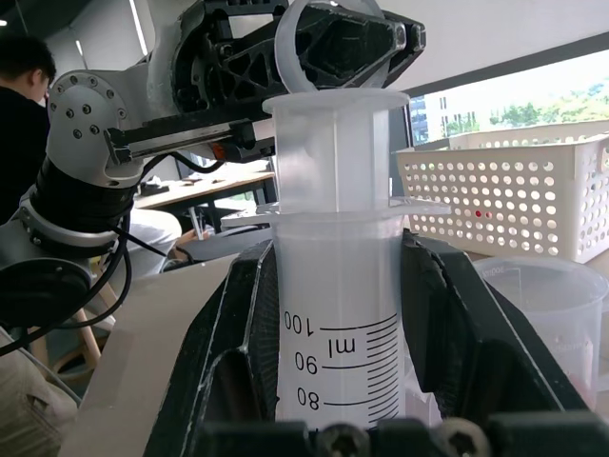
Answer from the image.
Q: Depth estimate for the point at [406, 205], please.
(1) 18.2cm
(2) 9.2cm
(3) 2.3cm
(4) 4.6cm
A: (2) 9.2cm
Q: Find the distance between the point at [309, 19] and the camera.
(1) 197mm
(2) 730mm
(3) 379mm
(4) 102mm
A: (4) 102mm
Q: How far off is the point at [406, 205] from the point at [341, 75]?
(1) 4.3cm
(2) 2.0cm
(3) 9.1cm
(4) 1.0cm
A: (1) 4.3cm
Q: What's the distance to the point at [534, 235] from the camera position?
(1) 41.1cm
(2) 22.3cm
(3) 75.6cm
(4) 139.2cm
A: (1) 41.1cm
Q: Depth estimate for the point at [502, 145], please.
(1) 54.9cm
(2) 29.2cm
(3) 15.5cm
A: (1) 54.9cm
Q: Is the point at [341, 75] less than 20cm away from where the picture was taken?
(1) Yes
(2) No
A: (1) Yes
